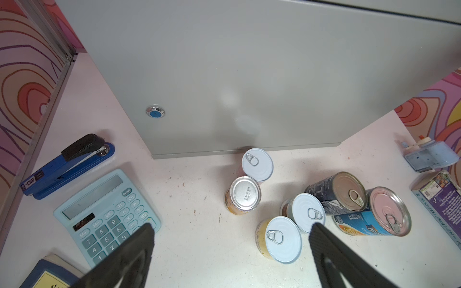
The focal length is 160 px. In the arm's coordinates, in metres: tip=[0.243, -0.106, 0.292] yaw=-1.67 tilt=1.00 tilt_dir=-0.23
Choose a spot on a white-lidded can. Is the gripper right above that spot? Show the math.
White-lidded can: pixel (303, 208)
Where the gripper would land: (204, 239)
Error right in the image ≈ 0.200 m
Error up in the image ≈ 0.050 m
Image right, in the arm's axes = (cos(yaw), sin(yaw)) = (cos(-1.67), sin(-1.67)) = (-0.099, -0.995)
Image up, in the arm's axes = (-sin(yaw), cos(yaw)) = (0.995, -0.099)
Move = error right × image right + error up × image up = 0.200 × (-0.099, -0.995) + 0.050 × (0.995, -0.099) = (0.030, -0.204) m
New position = tip + move = (0.243, -0.106) + (0.030, -0.204) = (0.273, -0.310) m
Length of the move = √(0.030² + (-0.204)²) = 0.206 m
Lined up (within 0.02 m)? 0.206 ≥ 0.02, so no
